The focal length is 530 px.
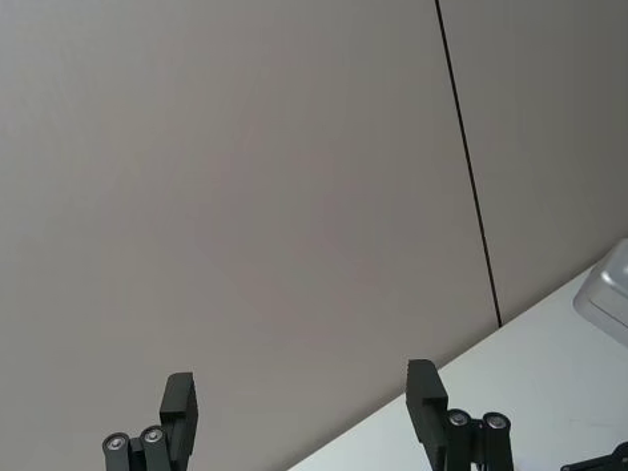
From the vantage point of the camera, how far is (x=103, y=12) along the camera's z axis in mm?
303

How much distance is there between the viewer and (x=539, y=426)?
15.61 inches

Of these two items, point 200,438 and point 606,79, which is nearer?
point 200,438

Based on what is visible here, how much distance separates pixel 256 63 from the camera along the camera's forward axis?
35.9cm

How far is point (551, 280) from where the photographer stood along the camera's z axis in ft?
1.85

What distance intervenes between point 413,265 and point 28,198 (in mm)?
308

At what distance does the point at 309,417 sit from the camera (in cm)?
43.4

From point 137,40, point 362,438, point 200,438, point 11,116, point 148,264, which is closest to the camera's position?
point 11,116

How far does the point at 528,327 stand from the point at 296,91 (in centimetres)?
30.7

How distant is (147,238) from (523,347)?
33.6 cm

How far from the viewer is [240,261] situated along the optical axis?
1.243ft

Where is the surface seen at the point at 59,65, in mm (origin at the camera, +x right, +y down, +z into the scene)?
(-152, -101, 296)

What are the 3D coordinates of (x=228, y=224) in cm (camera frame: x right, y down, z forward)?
(-6.1, -0.8, 36.9)

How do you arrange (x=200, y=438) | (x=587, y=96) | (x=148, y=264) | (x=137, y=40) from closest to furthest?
1. (x=137, y=40)
2. (x=148, y=264)
3. (x=200, y=438)
4. (x=587, y=96)

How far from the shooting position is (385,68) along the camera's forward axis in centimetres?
41.6

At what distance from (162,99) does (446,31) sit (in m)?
0.25

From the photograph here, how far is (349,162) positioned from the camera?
16.25 inches

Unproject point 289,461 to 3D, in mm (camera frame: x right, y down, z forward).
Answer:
(-20, 181, 429)

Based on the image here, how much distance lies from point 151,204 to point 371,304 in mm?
205

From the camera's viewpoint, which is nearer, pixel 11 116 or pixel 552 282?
pixel 11 116

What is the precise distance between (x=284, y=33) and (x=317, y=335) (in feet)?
0.76

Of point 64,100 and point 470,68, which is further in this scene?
point 470,68

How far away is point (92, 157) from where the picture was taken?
315 millimetres
